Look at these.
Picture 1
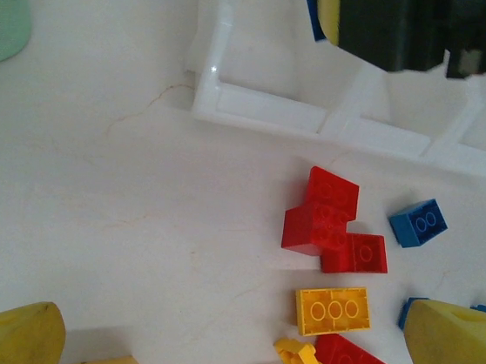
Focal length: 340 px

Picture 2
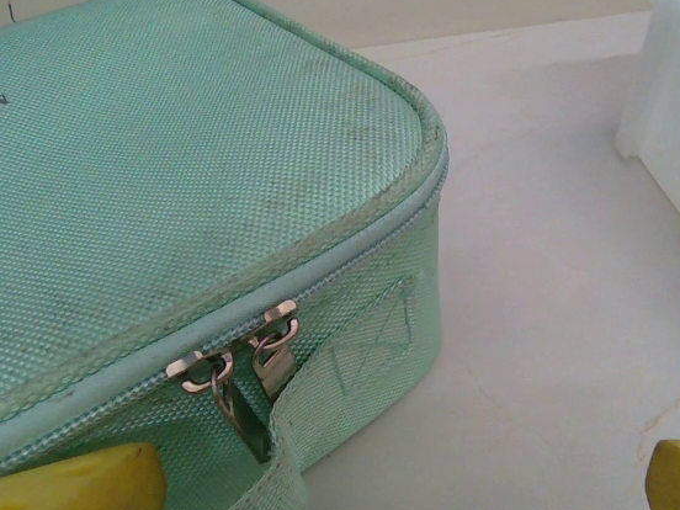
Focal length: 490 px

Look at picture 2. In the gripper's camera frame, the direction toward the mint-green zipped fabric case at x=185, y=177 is up.
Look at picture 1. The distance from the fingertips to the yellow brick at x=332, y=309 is 18.7 cm.
